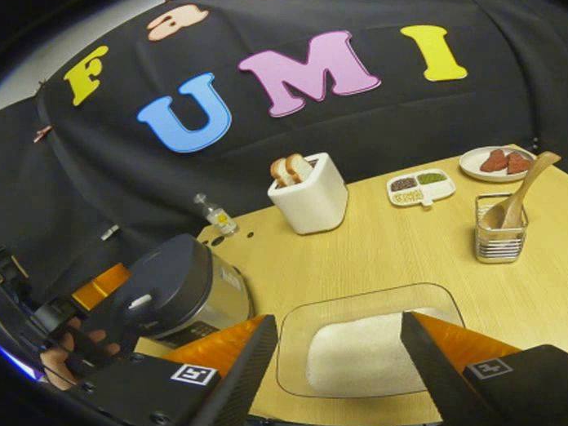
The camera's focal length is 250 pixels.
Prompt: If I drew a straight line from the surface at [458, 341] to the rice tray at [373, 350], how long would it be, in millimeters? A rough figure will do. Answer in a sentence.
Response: The actual distance between the surface at [458, 341] and the rice tray at [373, 350] is close to 226 millimetres.

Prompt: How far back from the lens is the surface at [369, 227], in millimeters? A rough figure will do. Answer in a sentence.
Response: The surface at [369, 227] appears at a camera distance of 512 millimetres.

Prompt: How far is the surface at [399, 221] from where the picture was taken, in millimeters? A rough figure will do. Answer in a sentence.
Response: The surface at [399, 221] sits 479 millimetres from the camera.

